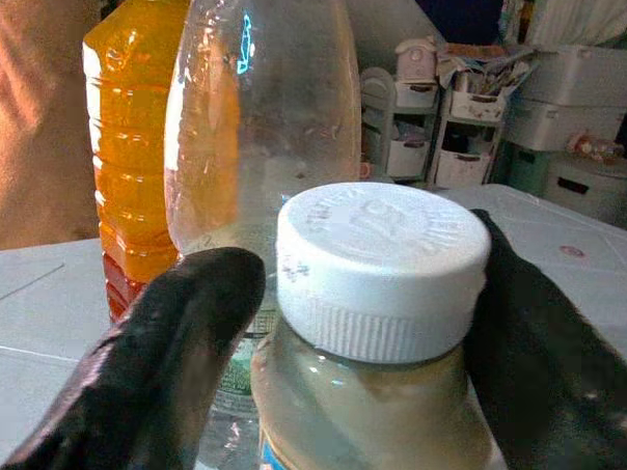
the spot at (303, 252) further than 4 centimeters from cam
=> Yes
What's the distance from my viewpoint to the spot at (402, 383)? No need to be exact.
=> Approx. 7 centimeters
Depth to the small white-capped jar located at (372, 355), please. No need to be exact.
=> Approx. 7 centimeters
